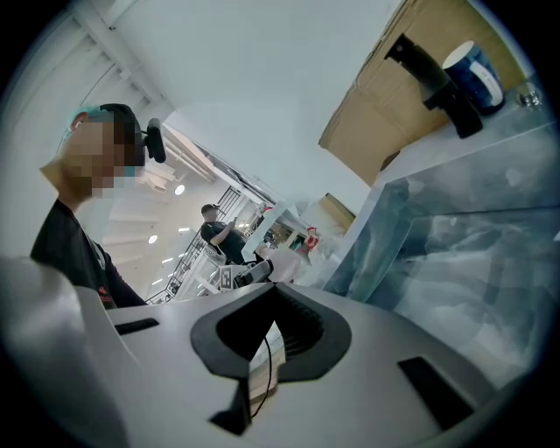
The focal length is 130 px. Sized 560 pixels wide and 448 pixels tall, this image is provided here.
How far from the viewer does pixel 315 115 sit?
1.283 feet

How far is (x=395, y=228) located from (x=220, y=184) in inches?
279.72

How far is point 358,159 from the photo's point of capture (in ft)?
1.372

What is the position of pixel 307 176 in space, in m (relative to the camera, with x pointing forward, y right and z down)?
(0.859, 0.202, -0.303)

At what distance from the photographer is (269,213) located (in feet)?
3.959

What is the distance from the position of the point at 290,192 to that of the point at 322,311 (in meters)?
1.403

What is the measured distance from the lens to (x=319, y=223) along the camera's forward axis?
107.1 cm

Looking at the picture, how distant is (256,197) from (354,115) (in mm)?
5537

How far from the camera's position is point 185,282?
581.5 cm

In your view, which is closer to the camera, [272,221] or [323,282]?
[323,282]

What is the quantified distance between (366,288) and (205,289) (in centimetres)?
762.2

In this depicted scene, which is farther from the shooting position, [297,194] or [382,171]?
[297,194]

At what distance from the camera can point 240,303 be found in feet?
0.240

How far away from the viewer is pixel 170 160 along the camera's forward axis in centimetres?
401.1

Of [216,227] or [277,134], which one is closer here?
[277,134]

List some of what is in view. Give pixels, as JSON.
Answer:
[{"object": "sink basin", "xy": [477, 254]}, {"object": "blue-white cup", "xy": [473, 73]}]

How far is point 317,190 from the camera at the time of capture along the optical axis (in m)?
0.953

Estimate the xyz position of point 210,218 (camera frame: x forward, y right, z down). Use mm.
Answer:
(1705, -926, -37)
